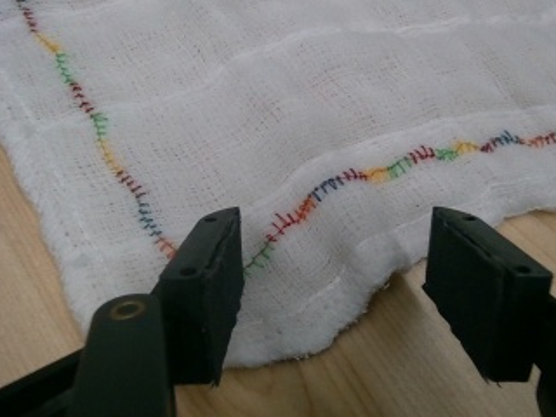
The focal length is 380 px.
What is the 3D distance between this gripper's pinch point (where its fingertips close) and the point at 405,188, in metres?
0.032

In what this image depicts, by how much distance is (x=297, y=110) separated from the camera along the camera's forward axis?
0.133 meters

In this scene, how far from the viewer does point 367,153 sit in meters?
0.128

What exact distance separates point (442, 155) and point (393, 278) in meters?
0.049

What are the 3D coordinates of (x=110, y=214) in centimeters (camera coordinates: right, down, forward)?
(-5.0, 0.2, 11.6)

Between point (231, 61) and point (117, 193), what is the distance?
6.3 centimetres

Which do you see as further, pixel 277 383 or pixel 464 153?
pixel 464 153

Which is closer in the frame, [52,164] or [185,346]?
[185,346]

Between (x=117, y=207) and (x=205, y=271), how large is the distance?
0.062m

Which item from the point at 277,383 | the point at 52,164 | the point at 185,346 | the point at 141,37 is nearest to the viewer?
the point at 185,346

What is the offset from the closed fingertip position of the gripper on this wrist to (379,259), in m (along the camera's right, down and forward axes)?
(0.015, 0.009, 0.003)

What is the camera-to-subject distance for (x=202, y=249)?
0.074 metres

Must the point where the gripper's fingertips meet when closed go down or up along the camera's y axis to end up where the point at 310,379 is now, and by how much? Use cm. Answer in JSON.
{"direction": "down", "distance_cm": 4.0}

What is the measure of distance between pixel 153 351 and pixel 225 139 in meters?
0.085

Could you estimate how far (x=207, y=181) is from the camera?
122 mm

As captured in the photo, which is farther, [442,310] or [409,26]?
[409,26]

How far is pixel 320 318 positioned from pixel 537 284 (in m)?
0.060

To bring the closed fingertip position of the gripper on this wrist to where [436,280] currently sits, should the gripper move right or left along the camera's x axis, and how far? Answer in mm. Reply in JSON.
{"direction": "right", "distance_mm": 21}

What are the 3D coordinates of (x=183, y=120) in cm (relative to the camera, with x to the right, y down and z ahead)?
(-3.2, -3.0, 13.0)

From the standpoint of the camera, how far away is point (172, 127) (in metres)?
0.128

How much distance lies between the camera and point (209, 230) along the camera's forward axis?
83mm

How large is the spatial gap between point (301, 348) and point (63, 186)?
3.39 inches

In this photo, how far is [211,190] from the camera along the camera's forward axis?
0.396ft

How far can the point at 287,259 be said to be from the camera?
0.114 metres

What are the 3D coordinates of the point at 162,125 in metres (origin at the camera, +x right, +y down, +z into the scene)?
(-0.038, -0.028, 0.129)

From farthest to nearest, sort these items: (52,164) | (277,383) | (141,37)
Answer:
(141,37), (52,164), (277,383)

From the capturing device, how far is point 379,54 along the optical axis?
0.145 metres
